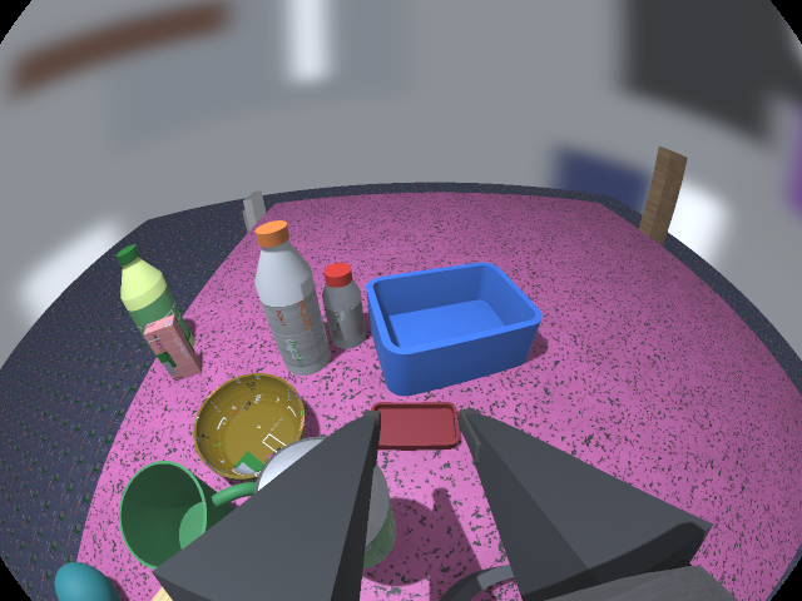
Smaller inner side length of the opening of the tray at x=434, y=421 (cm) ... 4.2 cm
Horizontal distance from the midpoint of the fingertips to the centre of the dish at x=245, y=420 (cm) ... 15.9 cm
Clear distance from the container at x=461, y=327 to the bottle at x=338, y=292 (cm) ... 0.7 cm
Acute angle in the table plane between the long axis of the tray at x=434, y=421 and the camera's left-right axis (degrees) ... 1°
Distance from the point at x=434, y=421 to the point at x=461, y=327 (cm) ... 13.7 cm
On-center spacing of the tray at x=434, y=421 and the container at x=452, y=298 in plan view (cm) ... 12.8 cm
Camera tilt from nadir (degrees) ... 53°
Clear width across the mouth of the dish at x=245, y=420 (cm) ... 11.0 cm
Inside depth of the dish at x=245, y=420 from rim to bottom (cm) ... 3.2 cm
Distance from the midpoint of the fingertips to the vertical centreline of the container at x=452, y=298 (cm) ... 19.1 cm
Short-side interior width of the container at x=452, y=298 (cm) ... 11.5 cm
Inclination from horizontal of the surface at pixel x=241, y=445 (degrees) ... 0°
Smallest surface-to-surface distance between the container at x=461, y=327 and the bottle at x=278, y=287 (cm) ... 5.4 cm
